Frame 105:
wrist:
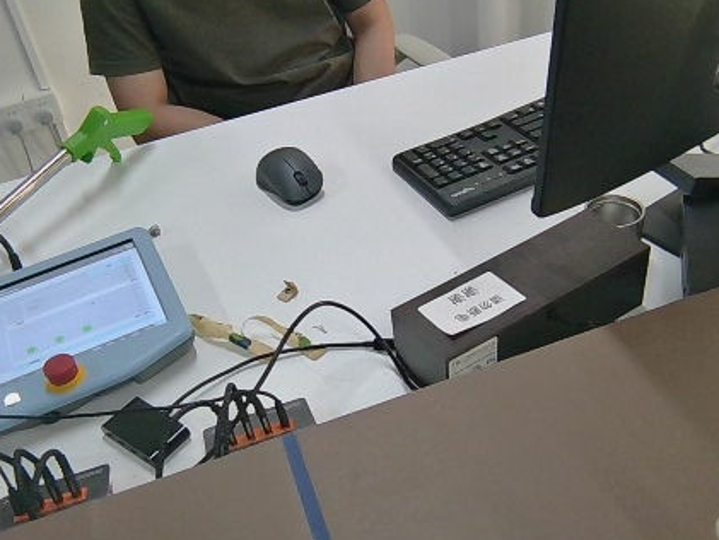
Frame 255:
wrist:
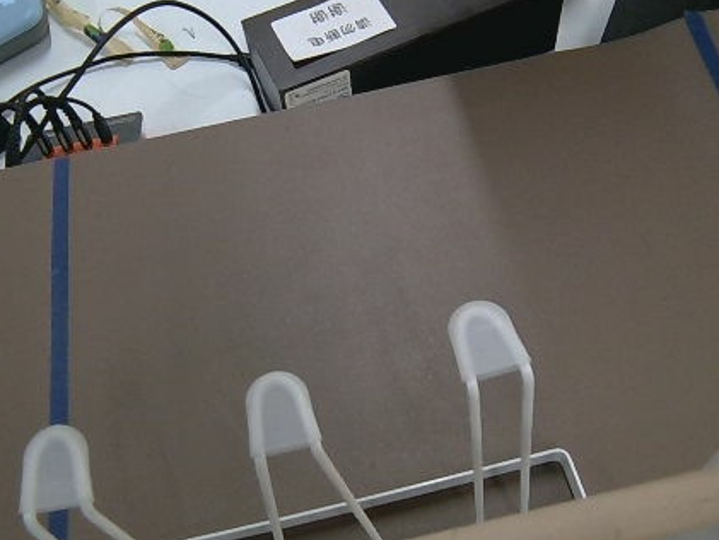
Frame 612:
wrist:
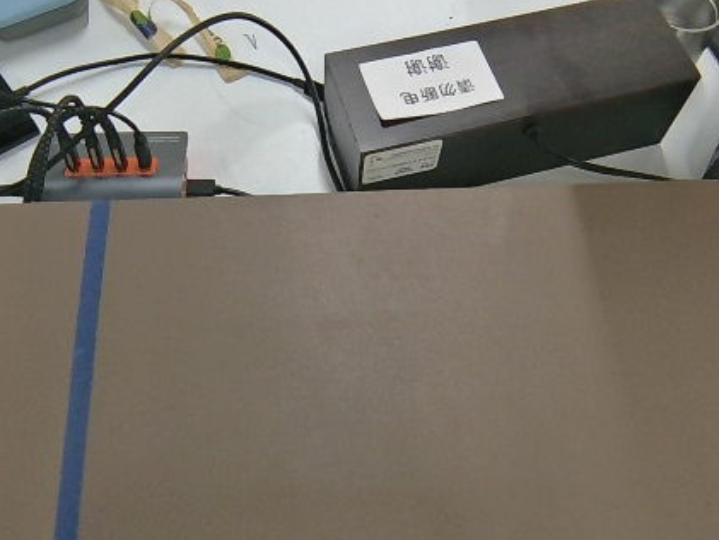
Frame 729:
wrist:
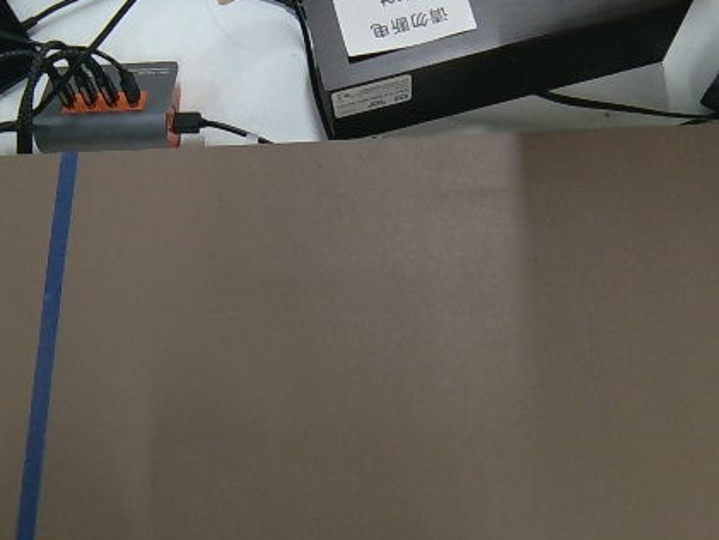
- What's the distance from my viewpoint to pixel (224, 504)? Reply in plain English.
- Close to 14.9 inches.
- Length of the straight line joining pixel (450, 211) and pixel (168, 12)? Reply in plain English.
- Straight line: 11.8 inches.
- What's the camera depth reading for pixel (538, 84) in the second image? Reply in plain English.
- Close to 19.2 inches.
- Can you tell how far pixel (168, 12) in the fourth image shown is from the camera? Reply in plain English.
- That's 23.2 inches.
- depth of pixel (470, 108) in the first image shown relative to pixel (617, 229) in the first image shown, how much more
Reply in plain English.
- Roughly 13.8 inches.
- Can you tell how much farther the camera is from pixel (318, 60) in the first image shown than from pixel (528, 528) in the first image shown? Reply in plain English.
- Roughly 35.9 inches farther from the camera.
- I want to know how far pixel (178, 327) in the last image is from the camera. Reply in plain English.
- 16.0 inches from the camera.
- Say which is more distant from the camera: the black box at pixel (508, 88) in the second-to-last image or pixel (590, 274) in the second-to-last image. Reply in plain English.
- Looks like the black box at pixel (508, 88) in the second-to-last image.
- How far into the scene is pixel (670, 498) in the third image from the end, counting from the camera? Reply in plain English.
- Estimated at 7.4 inches.
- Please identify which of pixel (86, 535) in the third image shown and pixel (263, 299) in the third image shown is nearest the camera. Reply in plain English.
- Pixel (86, 535) in the third image shown.
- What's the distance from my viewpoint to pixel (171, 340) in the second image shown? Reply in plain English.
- About 16.5 inches.
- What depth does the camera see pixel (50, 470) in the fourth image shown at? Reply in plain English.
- I'd say 15.3 inches.
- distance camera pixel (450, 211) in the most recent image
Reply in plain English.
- The camera is 16.3 inches from pixel (450, 211) in the most recent image.
